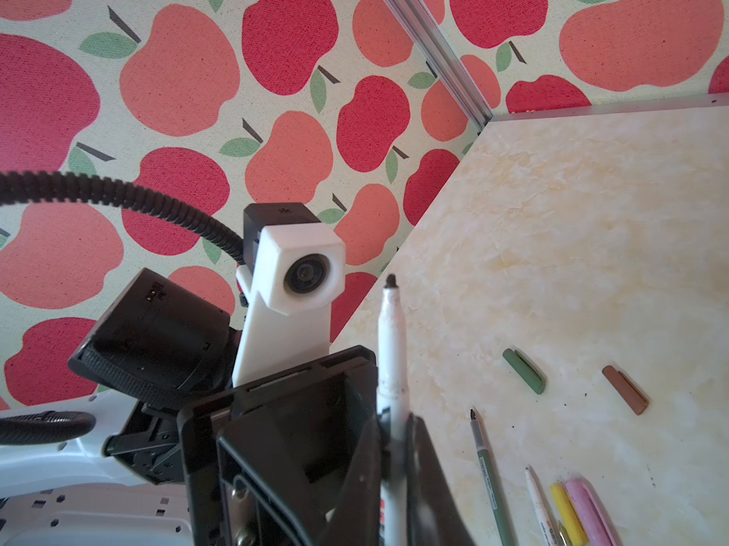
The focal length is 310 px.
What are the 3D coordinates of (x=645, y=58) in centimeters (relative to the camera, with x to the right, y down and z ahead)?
(37.1, -26.4, 35.6)

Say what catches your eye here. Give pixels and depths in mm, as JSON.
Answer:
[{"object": "dark green cap", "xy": [524, 371], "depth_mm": 332}, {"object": "brown cap", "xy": [625, 390], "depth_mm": 258}, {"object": "yellow cap", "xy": [566, 511], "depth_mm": 252}, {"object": "dark green pen", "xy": [490, 472], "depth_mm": 316}]

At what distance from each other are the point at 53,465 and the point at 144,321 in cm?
14.6

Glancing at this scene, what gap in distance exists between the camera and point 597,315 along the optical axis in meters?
0.308

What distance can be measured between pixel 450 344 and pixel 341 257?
35.0cm

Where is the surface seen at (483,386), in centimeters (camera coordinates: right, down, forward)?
(14.9, 13.1, 37.3)

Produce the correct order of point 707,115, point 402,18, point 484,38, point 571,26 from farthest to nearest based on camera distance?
point 402,18 > point 484,38 > point 571,26 > point 707,115

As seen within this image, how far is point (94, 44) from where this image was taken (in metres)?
0.464

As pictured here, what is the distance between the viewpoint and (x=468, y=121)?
2.299 feet

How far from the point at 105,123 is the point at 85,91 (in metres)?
0.043

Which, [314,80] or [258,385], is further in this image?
[314,80]

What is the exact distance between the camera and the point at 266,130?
57.3 centimetres

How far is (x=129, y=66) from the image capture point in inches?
19.02

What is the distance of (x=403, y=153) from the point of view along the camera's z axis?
0.674 m

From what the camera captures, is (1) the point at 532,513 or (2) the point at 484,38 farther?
(2) the point at 484,38

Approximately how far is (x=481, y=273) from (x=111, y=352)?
1.390 ft

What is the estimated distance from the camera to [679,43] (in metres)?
0.318

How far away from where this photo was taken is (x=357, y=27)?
1.854ft
